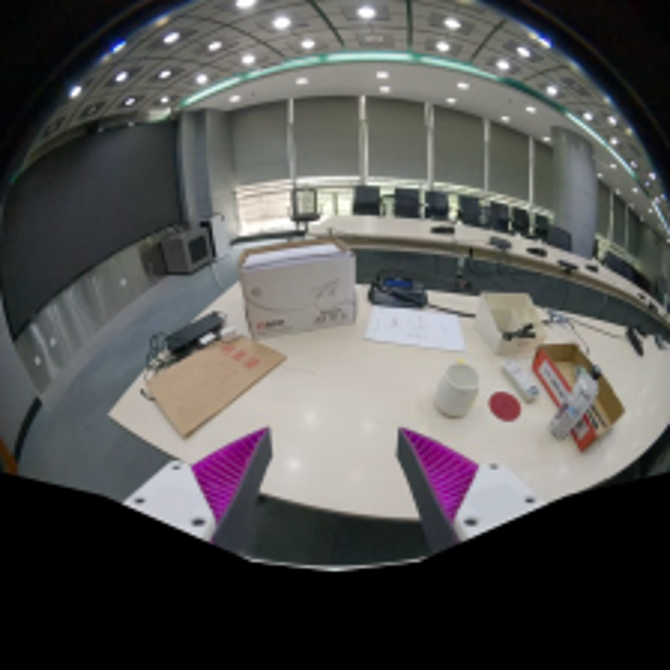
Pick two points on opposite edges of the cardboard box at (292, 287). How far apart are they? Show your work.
Real size ≈ 31.4 cm
Edges: (242, 295), (355, 278)
Size in the image = √((355 - 242)² + (295 - 278)²) = 114 px
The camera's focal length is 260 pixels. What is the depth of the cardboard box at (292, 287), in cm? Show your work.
Depth = focal length × real size / size in the image = 260 × 31.4 / 114 = 71.6 cm
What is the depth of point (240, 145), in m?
3.961
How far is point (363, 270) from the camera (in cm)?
273.4
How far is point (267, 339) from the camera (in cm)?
75.7
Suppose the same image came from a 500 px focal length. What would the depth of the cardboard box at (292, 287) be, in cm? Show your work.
Depth = focal length × real size / size in the image = 500 × 31.4 / 114 = 137.7 cm
